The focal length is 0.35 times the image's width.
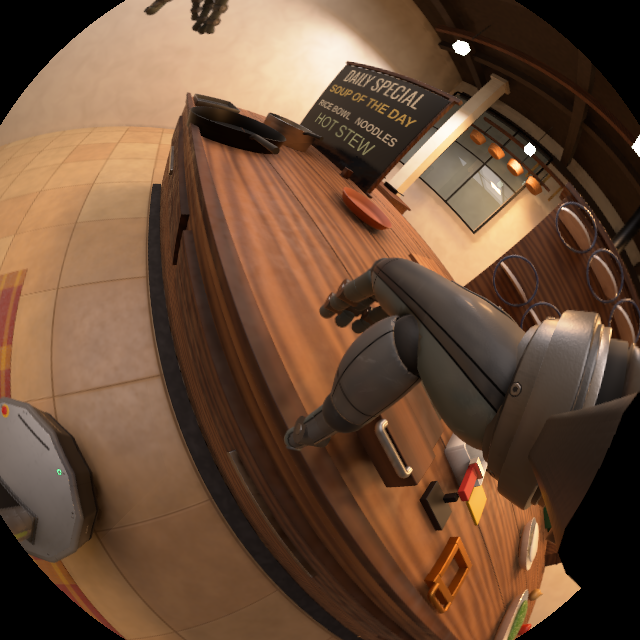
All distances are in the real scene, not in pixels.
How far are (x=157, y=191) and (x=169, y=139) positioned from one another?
1.761 meters

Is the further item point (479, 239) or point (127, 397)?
point (479, 239)

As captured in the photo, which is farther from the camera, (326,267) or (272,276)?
(326,267)

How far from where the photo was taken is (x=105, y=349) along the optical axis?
0.711 metres

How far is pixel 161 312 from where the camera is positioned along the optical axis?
3.066ft

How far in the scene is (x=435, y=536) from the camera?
224 millimetres

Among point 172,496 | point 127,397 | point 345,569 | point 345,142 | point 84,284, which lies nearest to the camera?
point 345,569

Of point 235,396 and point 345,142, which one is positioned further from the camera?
point 345,142

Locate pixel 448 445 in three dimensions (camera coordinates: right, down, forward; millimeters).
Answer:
(259, 253, 355)

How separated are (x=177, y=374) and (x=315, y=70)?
15.487 feet

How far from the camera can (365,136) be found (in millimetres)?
1040

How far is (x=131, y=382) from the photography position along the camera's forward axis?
733 millimetres

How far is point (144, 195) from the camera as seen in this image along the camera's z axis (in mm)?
1267

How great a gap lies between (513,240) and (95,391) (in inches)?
227.96

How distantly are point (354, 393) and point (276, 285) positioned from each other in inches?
10.83

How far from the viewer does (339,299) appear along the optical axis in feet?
0.651

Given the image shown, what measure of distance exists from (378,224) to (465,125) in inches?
173.69

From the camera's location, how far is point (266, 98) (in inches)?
94.92

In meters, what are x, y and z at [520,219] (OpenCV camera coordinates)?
(4.004, -2.007, 2.915)

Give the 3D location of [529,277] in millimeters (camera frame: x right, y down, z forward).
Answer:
(1259, -255, 924)

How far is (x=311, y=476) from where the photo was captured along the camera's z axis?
18.7 cm

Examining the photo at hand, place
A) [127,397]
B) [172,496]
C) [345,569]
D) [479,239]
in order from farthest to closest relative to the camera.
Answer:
1. [479,239]
2. [127,397]
3. [172,496]
4. [345,569]

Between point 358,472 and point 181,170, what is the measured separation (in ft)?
3.158
